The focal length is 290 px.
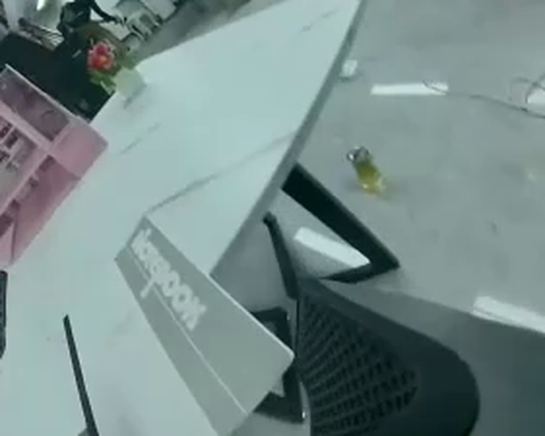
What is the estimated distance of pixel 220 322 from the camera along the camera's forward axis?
18.0cm

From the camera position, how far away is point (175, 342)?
188 millimetres

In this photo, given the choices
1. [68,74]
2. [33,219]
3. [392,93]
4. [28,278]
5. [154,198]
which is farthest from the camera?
[68,74]

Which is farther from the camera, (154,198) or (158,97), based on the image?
(158,97)

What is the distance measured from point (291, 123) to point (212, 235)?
11.1 centimetres

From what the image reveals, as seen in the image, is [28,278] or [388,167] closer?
[28,278]

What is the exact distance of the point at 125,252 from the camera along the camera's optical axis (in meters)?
0.27

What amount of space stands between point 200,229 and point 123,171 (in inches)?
8.74

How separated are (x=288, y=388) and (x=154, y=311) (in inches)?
31.66

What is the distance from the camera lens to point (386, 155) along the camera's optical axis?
105.3 cm

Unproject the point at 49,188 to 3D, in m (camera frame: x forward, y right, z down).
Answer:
(0.443, -0.410, -0.037)

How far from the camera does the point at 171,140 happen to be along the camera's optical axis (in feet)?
1.12

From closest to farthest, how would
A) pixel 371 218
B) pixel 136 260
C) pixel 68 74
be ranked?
pixel 136 260 → pixel 371 218 → pixel 68 74

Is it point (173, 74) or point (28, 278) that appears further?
point (173, 74)

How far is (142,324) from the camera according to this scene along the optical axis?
8.21 inches

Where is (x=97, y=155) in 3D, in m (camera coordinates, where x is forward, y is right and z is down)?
(0.474, -0.321, -0.108)

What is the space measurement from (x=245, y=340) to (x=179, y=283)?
0.236 feet

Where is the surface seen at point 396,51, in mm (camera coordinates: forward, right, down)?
(1234, 603, -687)

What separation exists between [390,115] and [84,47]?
2.24 metres

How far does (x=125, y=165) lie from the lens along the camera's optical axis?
0.38 metres

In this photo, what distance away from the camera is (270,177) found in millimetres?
225

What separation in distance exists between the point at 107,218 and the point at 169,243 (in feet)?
0.48

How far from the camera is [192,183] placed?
273 millimetres
